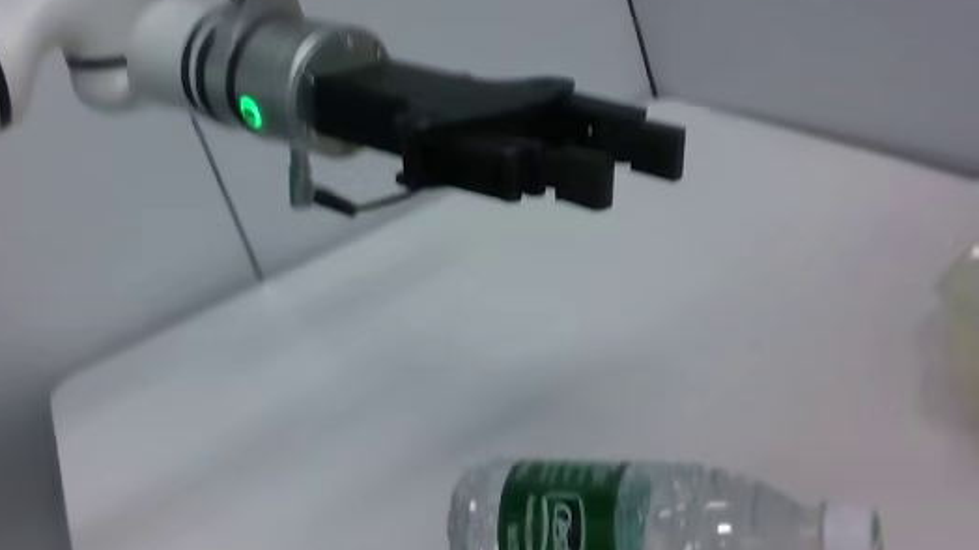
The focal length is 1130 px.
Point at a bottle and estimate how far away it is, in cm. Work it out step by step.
Position in the image: (662, 543)
Opposite edges: (447, 534), (880, 542)
Span in the image = sqrt((880 - 447)^2 + (542 - 534)^2) = 433 px
Actual span ≈ 17.6 cm
Depth = focal length * actual span / span in the image = 1130 * 17.6 / 433 = 45.9 cm
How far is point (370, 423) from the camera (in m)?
0.700
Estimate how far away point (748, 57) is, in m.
0.911
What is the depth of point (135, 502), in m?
0.710
